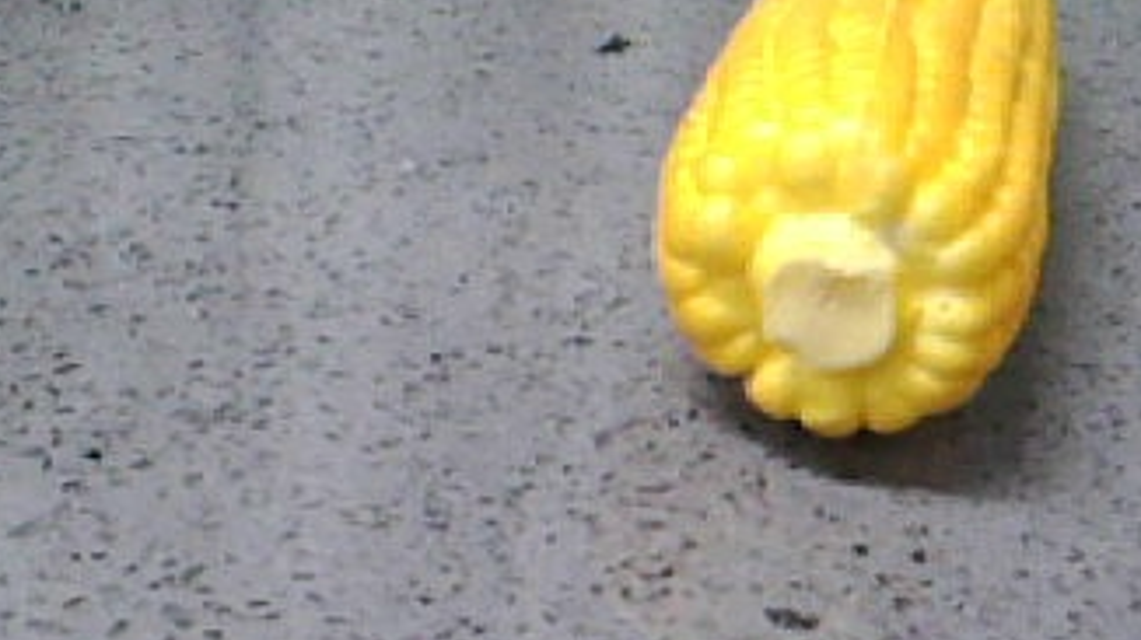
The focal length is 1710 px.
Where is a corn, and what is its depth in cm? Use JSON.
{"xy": [880, 134], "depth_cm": 21.0}
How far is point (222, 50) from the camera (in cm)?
29.4
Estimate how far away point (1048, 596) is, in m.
0.216
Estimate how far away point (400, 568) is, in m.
0.199
